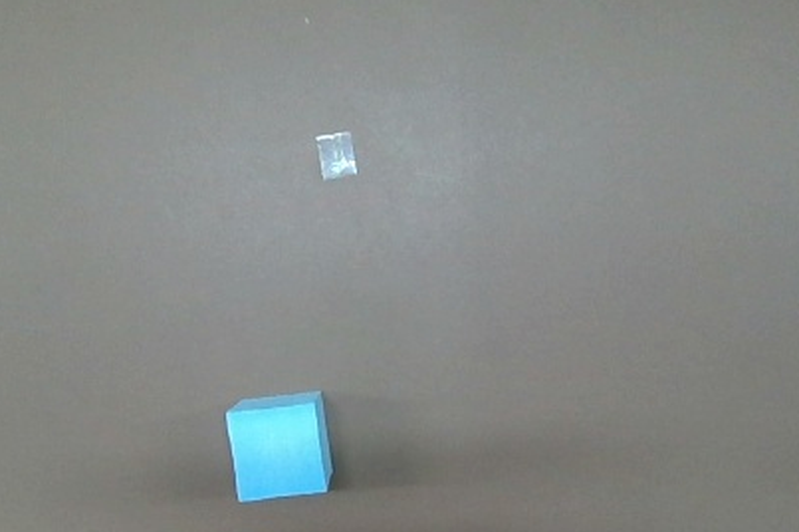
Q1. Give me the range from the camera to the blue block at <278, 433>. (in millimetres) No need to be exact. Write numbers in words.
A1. four hundred ninety-two millimetres

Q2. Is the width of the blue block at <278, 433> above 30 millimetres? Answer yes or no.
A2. yes

